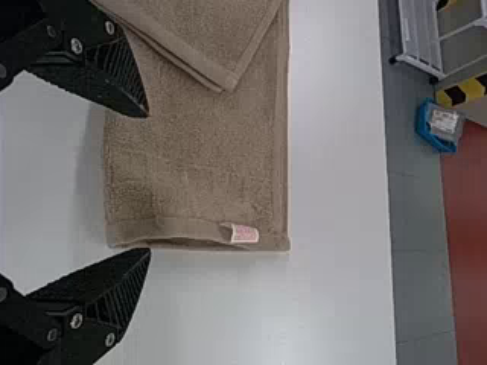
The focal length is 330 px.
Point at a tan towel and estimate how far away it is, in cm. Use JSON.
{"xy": [197, 158], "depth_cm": 28.7}
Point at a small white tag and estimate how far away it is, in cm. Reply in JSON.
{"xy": [244, 233], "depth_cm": 26.8}
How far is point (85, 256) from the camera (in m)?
0.234
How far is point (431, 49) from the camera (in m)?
2.006
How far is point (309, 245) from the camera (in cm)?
34.3
